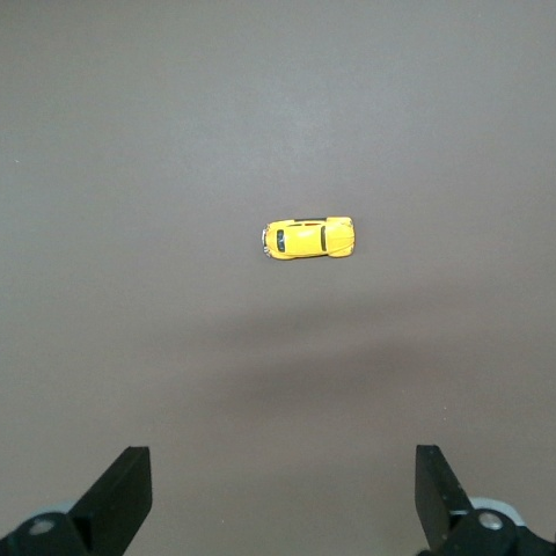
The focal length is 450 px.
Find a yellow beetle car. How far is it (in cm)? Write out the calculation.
Location: (300, 238)
Edges: (262, 240), (353, 236)
Span in pixels = √((353 - 262)² + (240 - 236)²) = 91 px
True span ≈ 10.8 cm
Distance from the camera = focal length · true span / span in pixels = 450 · 10.8 / 91 = 53.4 cm
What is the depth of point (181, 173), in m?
0.54
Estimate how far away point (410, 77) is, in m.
0.52
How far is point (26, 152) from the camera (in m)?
0.53
